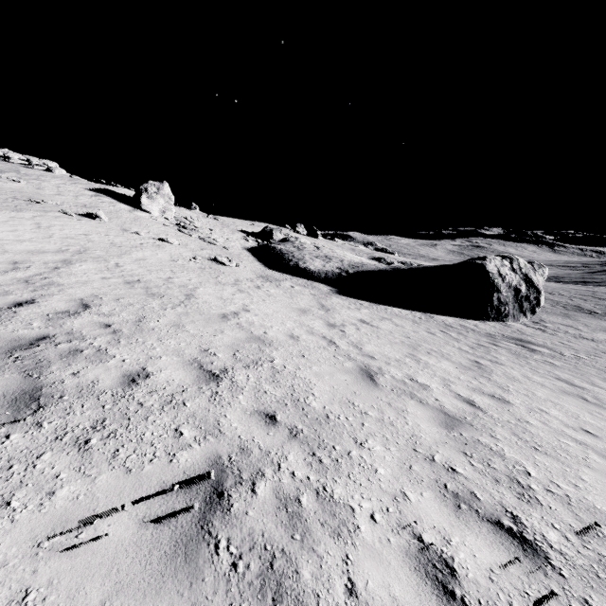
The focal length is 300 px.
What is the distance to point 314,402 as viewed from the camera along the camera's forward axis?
4.62 meters

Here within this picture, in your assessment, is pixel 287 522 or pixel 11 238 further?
pixel 11 238

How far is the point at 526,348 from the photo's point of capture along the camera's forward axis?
1402 centimetres

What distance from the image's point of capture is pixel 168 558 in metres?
2.13

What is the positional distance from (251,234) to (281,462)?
37.8 metres

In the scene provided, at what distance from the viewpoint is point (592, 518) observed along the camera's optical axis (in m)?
3.28

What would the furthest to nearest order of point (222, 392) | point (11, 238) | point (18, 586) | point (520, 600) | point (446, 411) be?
1. point (11, 238)
2. point (446, 411)
3. point (222, 392)
4. point (520, 600)
5. point (18, 586)

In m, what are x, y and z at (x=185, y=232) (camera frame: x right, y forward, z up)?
(-9.50, 24.42, 5.69)

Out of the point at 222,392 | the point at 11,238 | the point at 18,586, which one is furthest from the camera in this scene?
the point at 11,238

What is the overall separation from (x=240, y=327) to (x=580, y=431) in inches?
283

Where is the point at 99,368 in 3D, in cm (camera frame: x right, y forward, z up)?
(-295, 440, -96)

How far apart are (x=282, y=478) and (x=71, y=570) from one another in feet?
5.52

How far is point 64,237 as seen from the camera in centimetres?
1356

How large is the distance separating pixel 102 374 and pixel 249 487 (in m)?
2.81

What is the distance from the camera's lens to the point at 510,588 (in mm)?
2371

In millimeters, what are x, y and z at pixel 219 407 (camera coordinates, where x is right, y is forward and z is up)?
(-1115, 4031, -1392)

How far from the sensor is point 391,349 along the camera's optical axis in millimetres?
8711

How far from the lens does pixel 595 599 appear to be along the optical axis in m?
2.41

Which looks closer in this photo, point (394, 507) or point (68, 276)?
point (394, 507)

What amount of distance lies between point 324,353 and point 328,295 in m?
11.1

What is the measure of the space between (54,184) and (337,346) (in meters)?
28.8

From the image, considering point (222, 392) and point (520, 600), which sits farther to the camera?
point (222, 392)

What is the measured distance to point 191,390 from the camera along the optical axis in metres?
4.31
